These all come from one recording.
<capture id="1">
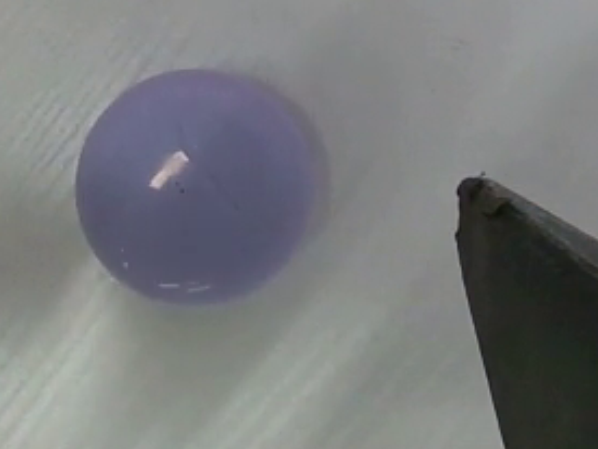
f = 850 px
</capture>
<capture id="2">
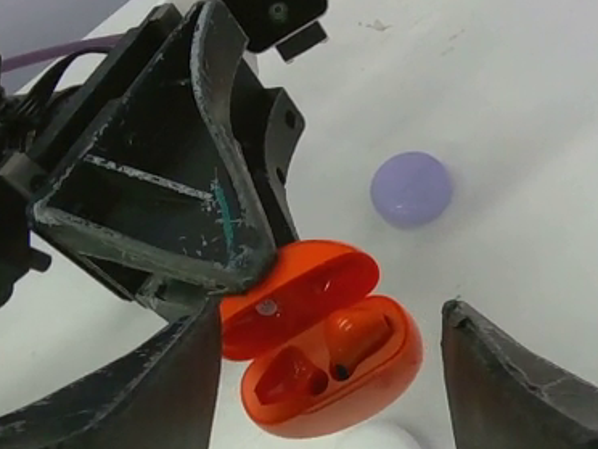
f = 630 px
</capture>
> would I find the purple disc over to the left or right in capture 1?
Left.
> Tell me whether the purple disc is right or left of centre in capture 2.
Right.
